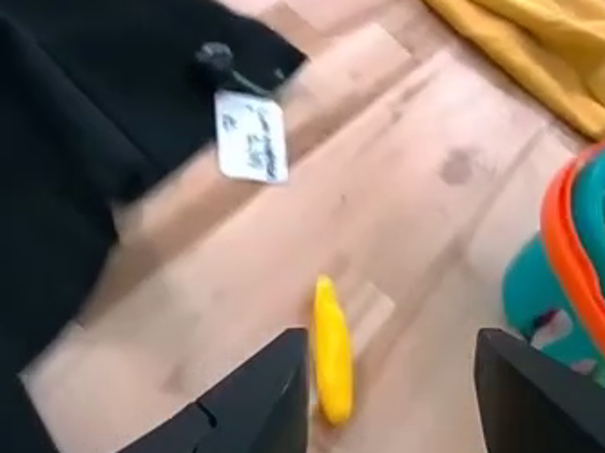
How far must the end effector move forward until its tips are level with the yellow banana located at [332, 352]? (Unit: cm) Looks like 12.8 cm.
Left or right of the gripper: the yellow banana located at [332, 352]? The yellow banana located at [332, 352]? left.
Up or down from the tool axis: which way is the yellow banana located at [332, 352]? Go down.
